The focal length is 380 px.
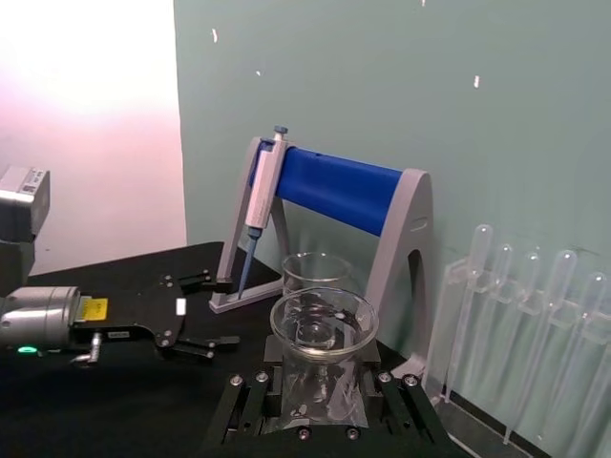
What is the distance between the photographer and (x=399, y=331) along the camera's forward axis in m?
0.53

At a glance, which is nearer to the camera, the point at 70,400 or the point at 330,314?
the point at 330,314

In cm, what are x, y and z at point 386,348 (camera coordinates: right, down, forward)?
(12.0, 17.3, 54.2)

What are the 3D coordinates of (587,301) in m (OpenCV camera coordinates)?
(0.227, 0.057, 0.297)

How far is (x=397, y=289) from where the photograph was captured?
20.36 inches

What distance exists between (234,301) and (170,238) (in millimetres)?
597

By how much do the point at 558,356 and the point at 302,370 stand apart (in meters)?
0.34

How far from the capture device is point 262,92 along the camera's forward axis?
2.309ft

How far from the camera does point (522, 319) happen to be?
39.0 cm

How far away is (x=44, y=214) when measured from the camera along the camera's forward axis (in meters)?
0.28

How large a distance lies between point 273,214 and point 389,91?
25.6 centimetres

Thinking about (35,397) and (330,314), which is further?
(35,397)

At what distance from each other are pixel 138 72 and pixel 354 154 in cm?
69.1

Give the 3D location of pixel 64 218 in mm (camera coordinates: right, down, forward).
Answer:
(-611, -27, 955)

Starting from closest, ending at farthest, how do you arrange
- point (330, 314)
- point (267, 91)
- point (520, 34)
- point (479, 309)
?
point (330, 314) → point (520, 34) → point (479, 309) → point (267, 91)

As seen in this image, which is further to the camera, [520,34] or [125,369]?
[125,369]

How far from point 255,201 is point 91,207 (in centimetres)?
68.5

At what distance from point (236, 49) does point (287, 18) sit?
179mm

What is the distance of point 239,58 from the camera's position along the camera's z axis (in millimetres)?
750

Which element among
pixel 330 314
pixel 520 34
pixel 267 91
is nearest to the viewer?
pixel 330 314

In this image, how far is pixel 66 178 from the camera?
92.8 centimetres

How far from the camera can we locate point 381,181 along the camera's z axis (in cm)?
38.9

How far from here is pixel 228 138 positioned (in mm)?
839
